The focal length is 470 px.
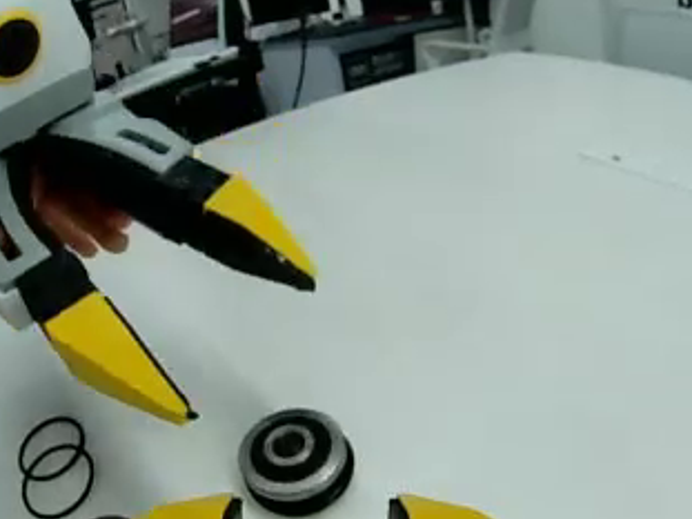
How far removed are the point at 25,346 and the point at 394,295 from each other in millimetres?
258

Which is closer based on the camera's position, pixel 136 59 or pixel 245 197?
pixel 245 197

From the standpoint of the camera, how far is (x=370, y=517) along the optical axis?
15.6 cm

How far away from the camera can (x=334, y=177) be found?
44.0cm

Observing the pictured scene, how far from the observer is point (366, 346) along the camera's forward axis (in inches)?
9.37

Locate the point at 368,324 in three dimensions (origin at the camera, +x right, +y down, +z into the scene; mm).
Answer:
(12, 35, 254)

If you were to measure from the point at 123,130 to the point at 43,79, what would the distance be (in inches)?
1.63

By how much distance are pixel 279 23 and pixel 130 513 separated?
110.21 inches

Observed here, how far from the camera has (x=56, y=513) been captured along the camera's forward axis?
0.528 ft

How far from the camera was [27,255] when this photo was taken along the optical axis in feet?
0.416

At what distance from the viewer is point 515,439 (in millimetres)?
176

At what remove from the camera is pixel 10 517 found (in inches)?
6.15

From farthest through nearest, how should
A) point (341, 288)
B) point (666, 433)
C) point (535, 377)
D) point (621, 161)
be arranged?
1. point (621, 161)
2. point (341, 288)
3. point (535, 377)
4. point (666, 433)

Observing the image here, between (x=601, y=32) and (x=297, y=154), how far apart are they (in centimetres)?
180.5

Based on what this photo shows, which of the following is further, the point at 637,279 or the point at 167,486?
the point at 637,279

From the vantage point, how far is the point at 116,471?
0.183 meters

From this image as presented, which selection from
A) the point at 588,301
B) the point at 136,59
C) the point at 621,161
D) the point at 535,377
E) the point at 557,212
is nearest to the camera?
the point at 535,377

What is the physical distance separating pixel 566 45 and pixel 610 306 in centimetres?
195.7

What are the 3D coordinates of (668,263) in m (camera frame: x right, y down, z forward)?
(0.211, 0.002, 0.255)

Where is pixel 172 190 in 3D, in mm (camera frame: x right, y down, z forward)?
(-61, -25, 158)

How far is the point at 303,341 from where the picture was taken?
9.77 inches

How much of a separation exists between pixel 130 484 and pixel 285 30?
279.6 cm

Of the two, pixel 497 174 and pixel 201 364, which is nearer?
pixel 201 364
